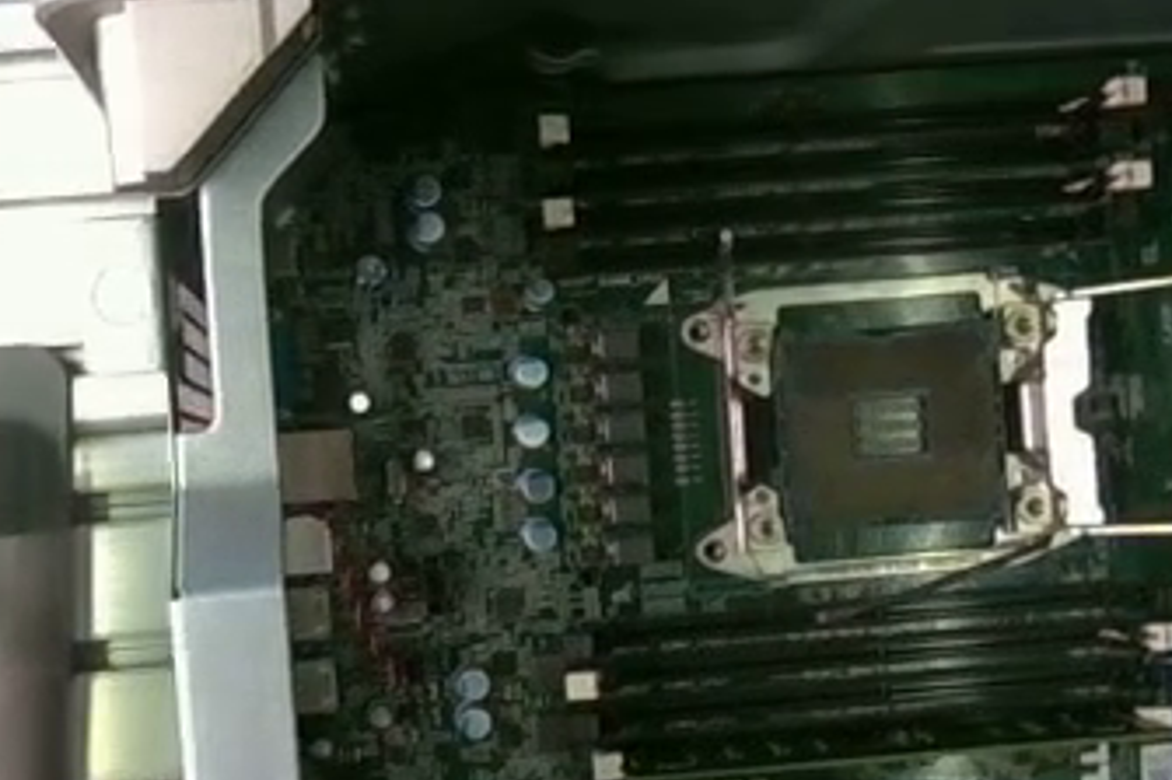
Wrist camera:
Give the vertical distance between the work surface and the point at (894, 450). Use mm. 17 mm
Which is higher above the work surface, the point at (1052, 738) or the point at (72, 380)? The point at (1052, 738)
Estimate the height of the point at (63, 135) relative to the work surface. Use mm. 0 mm
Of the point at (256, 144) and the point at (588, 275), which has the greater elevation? The point at (256, 144)
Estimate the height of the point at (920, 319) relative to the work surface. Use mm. 16 mm
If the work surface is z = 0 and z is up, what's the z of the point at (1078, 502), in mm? 27 mm
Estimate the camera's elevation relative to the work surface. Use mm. 368 mm
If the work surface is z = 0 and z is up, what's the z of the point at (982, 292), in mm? 16 mm
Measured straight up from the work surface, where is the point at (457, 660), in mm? 18 mm
